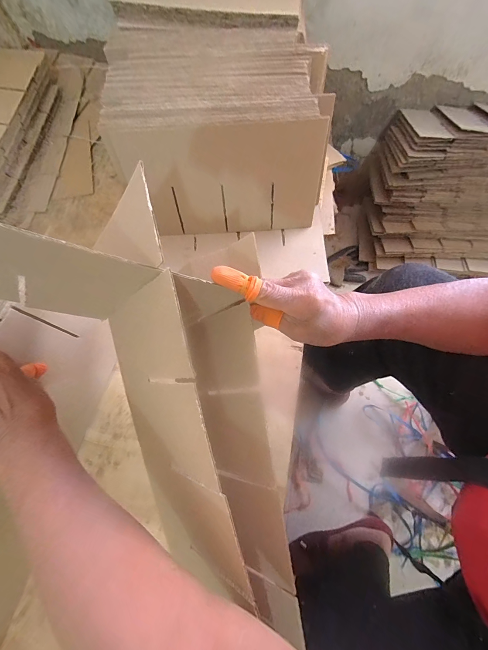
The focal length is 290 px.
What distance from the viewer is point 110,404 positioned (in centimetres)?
46.0

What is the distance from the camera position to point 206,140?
42.1 centimetres

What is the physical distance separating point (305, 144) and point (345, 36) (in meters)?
0.41

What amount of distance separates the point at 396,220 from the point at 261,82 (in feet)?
1.92

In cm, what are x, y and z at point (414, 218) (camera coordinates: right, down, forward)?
(49.0, -30.5, 81.6)

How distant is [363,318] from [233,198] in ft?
1.08

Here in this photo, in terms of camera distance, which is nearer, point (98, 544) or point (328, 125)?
point (98, 544)

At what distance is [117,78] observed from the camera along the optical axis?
0.45 metres

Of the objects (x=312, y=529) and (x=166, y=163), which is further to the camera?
(x=312, y=529)

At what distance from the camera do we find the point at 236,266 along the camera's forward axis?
12.55 inches

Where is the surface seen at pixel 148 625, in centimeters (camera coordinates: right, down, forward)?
(-5.6, 17.8, 16.8)

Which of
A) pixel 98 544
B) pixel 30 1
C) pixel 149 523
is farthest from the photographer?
pixel 30 1

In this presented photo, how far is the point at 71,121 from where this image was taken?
25.11 inches

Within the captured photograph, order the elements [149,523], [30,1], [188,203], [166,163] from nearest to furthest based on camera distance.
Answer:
1. [149,523]
2. [166,163]
3. [188,203]
4. [30,1]

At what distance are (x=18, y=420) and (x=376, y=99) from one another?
97.7 centimetres

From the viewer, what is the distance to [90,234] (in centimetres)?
57.0

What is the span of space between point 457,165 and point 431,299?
58.6 centimetres

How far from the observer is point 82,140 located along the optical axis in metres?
0.63

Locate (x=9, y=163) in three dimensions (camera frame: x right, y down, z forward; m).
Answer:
(-0.458, -0.317, 0.575)

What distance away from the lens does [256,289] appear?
0.795 ft

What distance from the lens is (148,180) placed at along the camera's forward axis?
0.46 metres

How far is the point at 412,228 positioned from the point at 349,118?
0.35 m

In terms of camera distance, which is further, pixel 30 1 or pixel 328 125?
pixel 30 1
